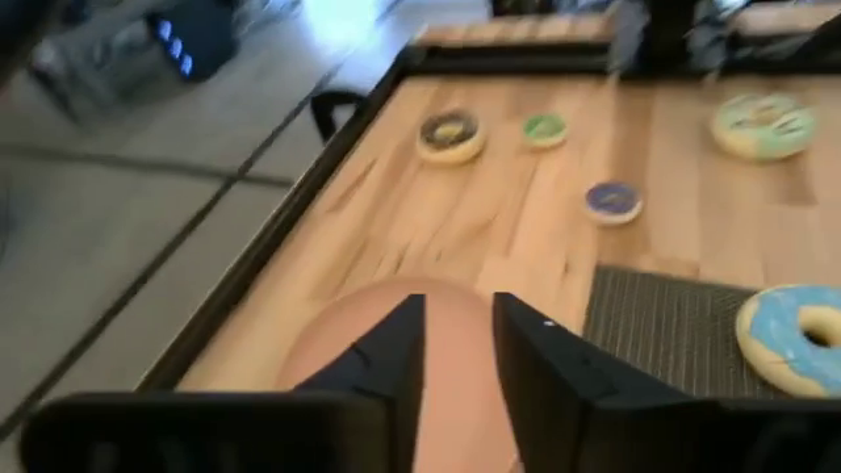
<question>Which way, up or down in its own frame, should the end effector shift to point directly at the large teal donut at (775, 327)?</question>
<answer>It's down.</answer>
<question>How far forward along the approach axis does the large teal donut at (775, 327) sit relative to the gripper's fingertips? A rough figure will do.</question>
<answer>About 6 inches.</answer>
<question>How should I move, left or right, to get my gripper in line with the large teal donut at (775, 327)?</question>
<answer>Confirmed: right.</answer>
